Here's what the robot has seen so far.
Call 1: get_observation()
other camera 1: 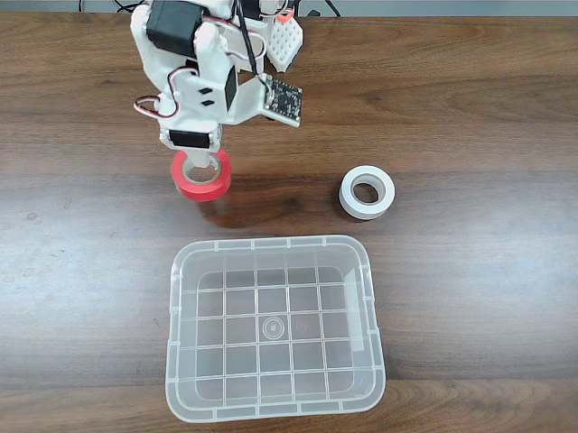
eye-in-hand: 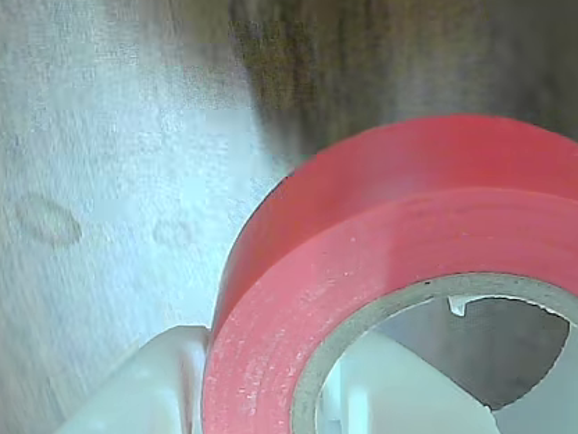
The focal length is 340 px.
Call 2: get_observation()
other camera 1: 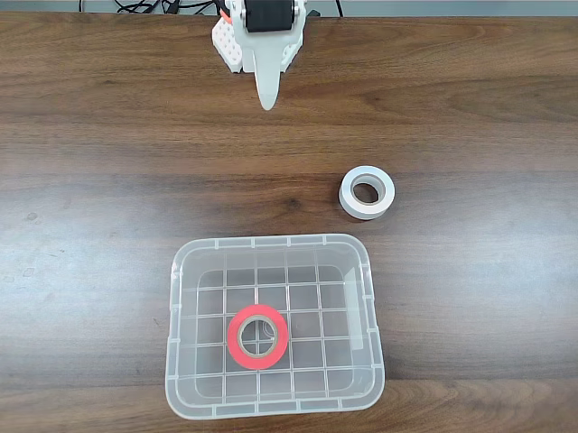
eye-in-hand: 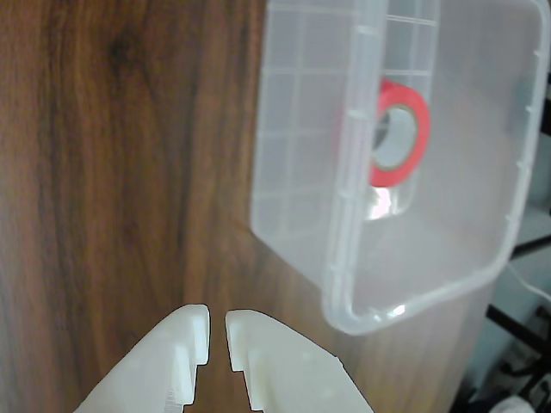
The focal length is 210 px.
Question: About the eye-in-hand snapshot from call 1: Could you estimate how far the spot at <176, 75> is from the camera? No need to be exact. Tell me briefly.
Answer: 5 in or so.

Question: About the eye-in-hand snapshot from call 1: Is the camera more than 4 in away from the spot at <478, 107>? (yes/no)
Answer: Yes

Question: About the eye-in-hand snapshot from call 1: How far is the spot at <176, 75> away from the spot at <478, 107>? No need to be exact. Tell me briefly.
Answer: About 5 in apart.

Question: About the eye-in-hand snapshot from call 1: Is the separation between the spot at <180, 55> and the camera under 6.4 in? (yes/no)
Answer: Yes

